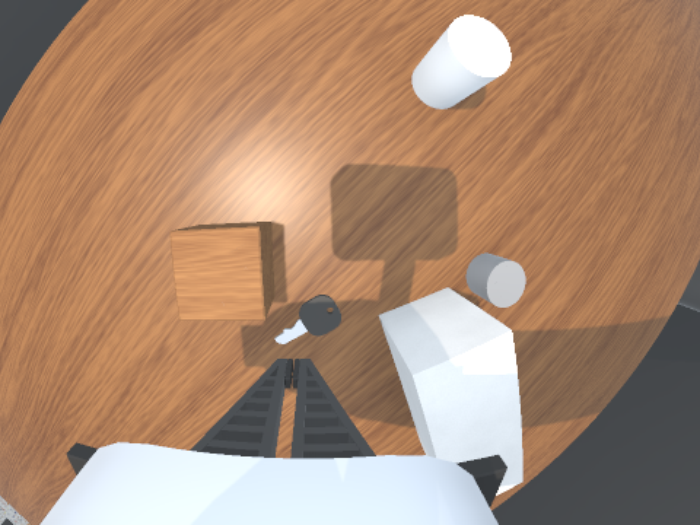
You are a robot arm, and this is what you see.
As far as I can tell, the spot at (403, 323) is 176mm from the camera.
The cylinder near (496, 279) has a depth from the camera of 174mm.
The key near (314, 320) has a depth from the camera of 191mm.
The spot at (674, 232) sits 222mm from the camera.
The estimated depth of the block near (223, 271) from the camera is 141mm.
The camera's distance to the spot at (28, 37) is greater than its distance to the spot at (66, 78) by 70mm.
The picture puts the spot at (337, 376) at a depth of 203mm.
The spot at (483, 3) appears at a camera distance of 170mm.
